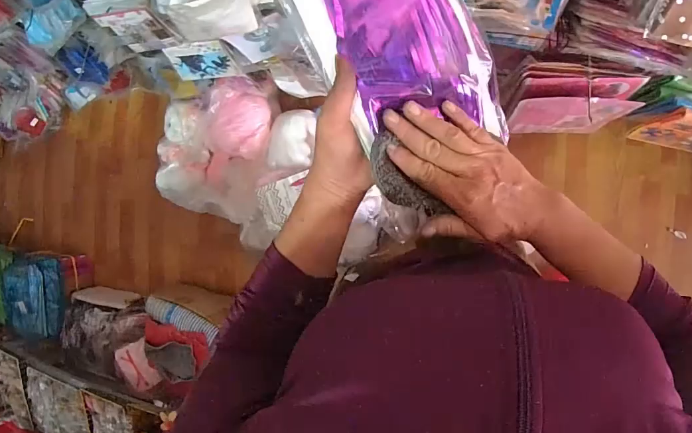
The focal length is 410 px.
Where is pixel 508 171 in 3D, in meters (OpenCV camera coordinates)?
(0.143, -0.041, 0.339)

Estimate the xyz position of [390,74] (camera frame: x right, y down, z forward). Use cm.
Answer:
(3.5, -11.5, 31.6)

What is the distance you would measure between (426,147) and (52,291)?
62.19 inches

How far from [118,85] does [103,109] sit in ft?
0.967

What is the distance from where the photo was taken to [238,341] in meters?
0.348

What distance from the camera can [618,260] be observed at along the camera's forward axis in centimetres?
30.4

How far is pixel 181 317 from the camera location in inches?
43.36

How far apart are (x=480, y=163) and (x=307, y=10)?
0.619ft

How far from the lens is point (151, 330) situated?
1106mm

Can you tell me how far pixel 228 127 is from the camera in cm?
114.6

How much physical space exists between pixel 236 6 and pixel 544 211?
1.594 feet

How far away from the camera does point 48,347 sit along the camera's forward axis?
1256 mm

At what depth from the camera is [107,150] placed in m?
1.524

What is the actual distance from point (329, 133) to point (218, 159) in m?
1.006

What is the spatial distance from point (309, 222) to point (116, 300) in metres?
1.421

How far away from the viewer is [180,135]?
1.194 metres

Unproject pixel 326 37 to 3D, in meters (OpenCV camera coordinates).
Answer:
(-0.017, -0.143, 0.304)

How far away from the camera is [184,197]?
1.219m
